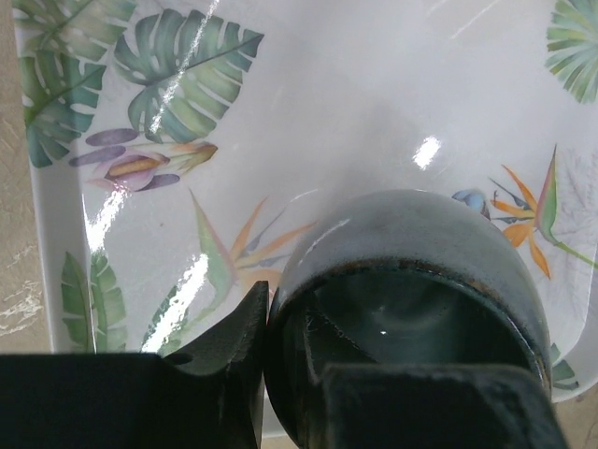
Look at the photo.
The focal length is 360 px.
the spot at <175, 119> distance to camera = 165 mm
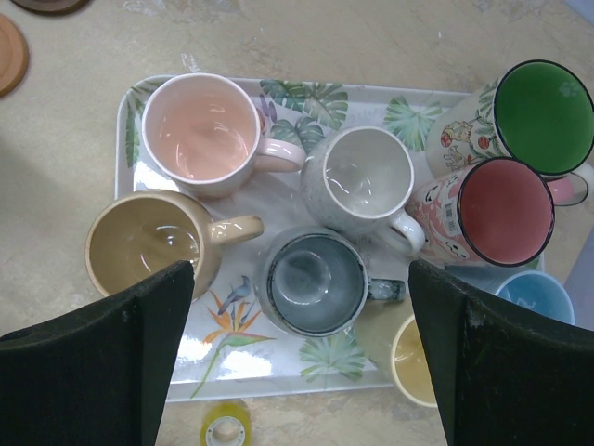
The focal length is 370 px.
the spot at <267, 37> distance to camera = 387 mm
